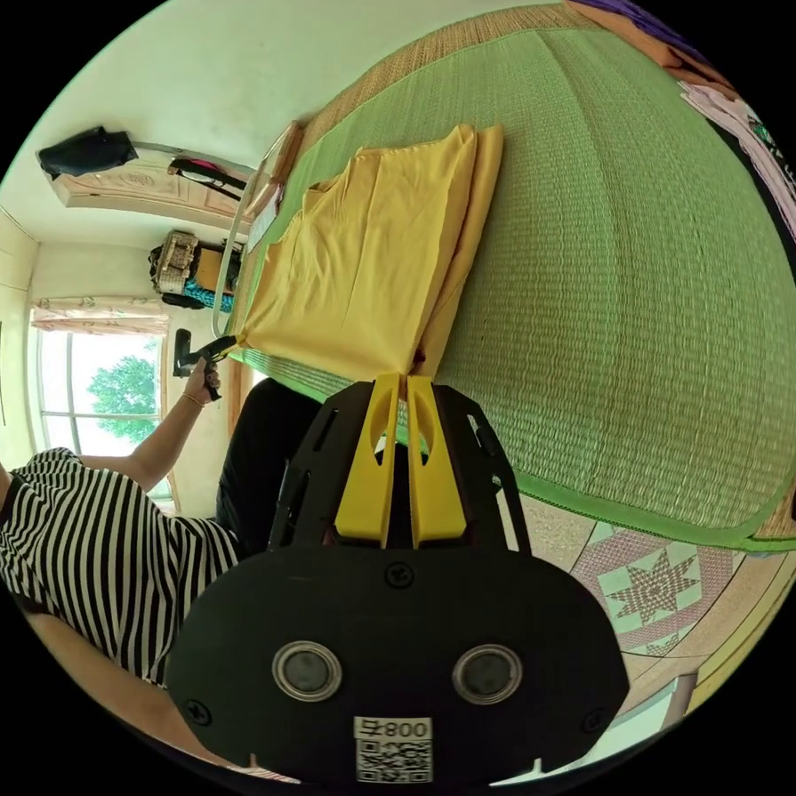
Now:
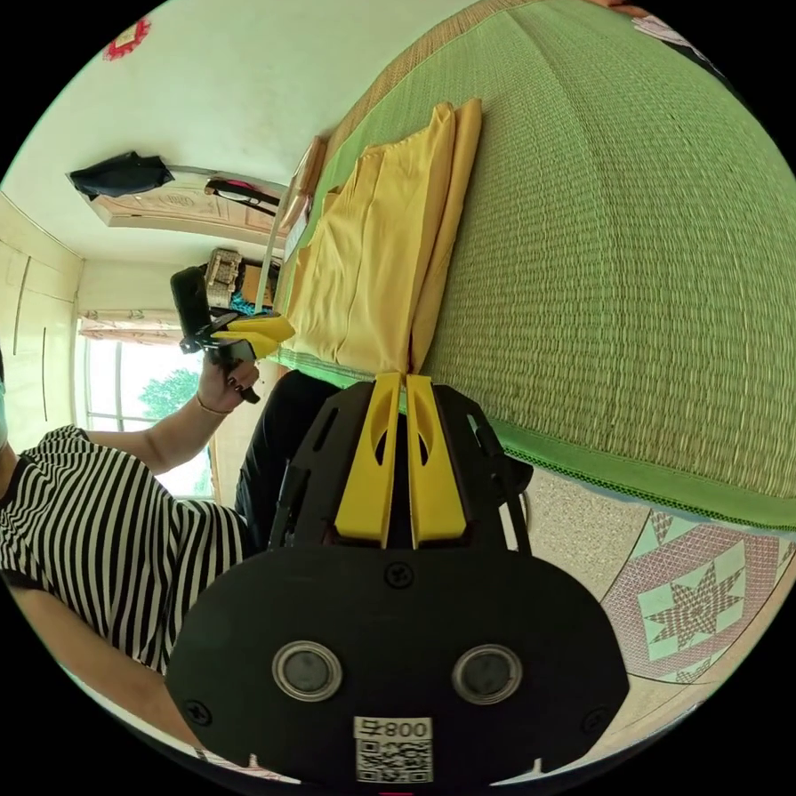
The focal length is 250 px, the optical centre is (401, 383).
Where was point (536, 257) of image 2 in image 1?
[552, 296]
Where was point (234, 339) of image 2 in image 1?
moved
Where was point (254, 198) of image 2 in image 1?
[219, 180]
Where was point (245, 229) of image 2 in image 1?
[204, 211]
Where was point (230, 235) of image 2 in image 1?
[188, 216]
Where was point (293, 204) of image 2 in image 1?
[263, 191]
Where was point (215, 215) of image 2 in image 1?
[174, 195]
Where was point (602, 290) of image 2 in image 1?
[606, 335]
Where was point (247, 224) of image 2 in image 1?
[206, 206]
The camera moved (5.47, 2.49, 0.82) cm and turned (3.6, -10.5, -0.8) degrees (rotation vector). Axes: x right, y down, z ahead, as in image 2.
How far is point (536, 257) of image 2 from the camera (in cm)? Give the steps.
Same point in image 1: (552, 296)
Lens distortion: too large to triangulate
Depth: about 12.8 cm
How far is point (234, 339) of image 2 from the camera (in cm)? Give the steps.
Same point in image 1: it moved, so can't triangulate
Depth: about 24.7 cm
